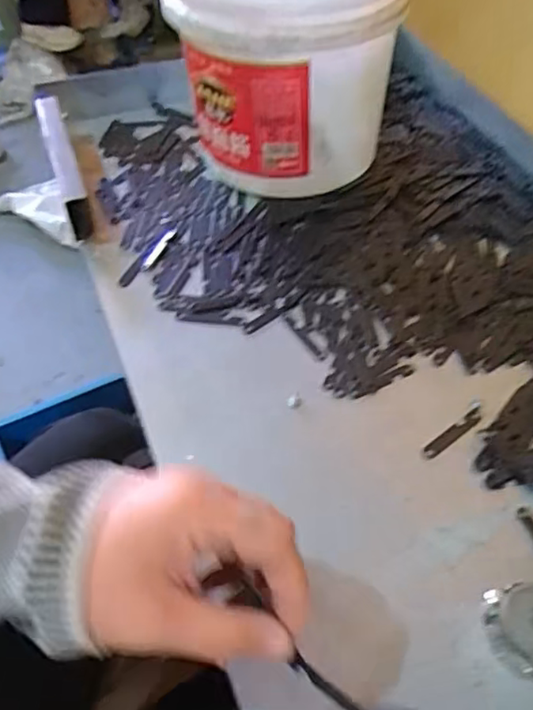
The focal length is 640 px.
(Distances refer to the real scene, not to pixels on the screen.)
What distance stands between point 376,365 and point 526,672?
0.207 m

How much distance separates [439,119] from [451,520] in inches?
17.20

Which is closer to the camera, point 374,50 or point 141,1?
point 374,50

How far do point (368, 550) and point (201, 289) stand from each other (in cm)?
23.6

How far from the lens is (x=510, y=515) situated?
14.07 inches

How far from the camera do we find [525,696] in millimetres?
292

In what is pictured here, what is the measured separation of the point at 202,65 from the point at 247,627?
0.423 m

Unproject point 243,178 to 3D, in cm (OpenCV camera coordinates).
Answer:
(-1.9, -15.3, 56.2)

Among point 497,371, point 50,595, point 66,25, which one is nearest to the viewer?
point 50,595

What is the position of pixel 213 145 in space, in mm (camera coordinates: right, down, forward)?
(-45, -181, 562)

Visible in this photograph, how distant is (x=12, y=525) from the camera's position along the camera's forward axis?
247mm

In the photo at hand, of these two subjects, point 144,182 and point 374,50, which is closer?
point 374,50

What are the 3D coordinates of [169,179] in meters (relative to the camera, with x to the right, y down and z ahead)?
(-0.086, -0.157, 0.583)

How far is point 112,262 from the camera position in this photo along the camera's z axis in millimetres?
502

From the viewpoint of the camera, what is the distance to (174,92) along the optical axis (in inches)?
25.72

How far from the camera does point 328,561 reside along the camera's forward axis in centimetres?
34.0

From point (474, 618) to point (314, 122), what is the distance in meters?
0.367

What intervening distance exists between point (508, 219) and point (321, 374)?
0.236 m

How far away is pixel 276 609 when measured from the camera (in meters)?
0.256

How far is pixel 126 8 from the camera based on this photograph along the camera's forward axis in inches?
89.88

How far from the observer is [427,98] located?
0.664 metres

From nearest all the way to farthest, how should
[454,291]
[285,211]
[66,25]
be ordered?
1. [454,291]
2. [285,211]
3. [66,25]

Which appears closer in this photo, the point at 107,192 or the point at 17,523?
the point at 17,523
